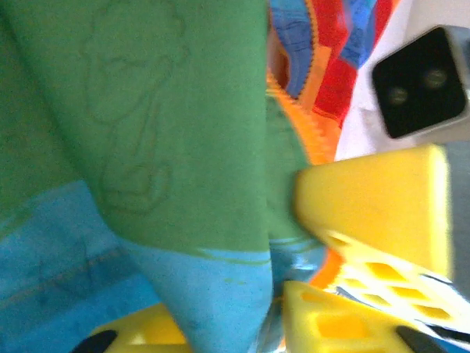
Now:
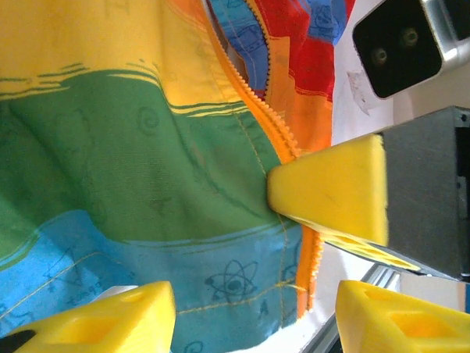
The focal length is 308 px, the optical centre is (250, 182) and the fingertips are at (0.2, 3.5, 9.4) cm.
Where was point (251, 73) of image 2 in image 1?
[292, 74]
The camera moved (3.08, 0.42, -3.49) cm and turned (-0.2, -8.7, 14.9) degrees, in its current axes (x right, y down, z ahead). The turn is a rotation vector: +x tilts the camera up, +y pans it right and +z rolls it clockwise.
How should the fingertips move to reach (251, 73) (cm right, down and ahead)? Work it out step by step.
Match in image 1: (292, 74)
Lens distortion: small
With the camera's turn undone = (292, 74) rotated by (0.2, 8.7, -14.9) degrees = (310, 56)
Shift in x = 310 - 251 = 59 px
Pixels from centre = 310 - 250 = 60 px
Depth = (focal length · move right - pixels from centre · move ahead) / shift = (308 · 3.08 - 60 · (-3.49)) / 59 = (948.64 - (-209.4)) / 59 = 1158.04 / 59 = 19.6 cm
Right of the camera = (x - centre x) · depth / focal length = (251 - 250) · 19.6 / 308 = 0.1 cm
Down from the camera = (y - centre y) · depth / focal length = (73 - 182) · 19.6 / 308 = -6.9 cm
Offset = (right, down, depth) - fingertips = (0.1, -6.9, 19.6) - (0.2, 3.5, 9.4) = (-0.1, -10.4, 10.2) cm
Between the fingers? no
